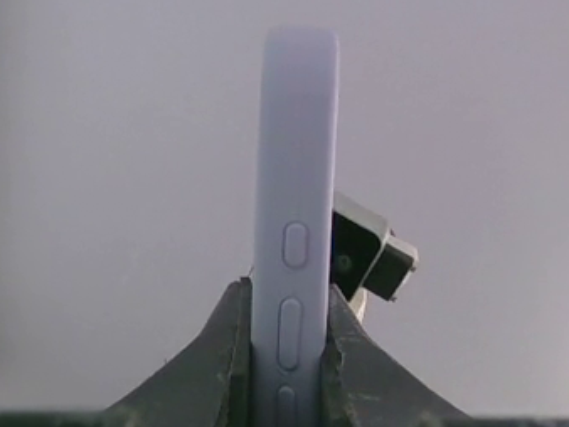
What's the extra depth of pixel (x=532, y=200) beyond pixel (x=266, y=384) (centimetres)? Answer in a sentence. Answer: Pixel (x=532, y=200) sits deeper in the scene than pixel (x=266, y=384), by 74.6 cm.
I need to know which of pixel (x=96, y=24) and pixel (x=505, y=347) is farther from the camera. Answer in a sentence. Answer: Measured from the camera, the farther of pixel (x=96, y=24) and pixel (x=505, y=347) is pixel (x=505, y=347).
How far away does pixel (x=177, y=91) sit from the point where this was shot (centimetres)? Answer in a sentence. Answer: Pixel (x=177, y=91) lies at roughly 76.0 cm from the camera.
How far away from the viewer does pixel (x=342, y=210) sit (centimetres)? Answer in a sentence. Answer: Pixel (x=342, y=210) appears at a camera distance of 29.7 cm.
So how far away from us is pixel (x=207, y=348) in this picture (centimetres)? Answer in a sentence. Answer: The estimated depth of pixel (x=207, y=348) from the camera is 10.3 cm.
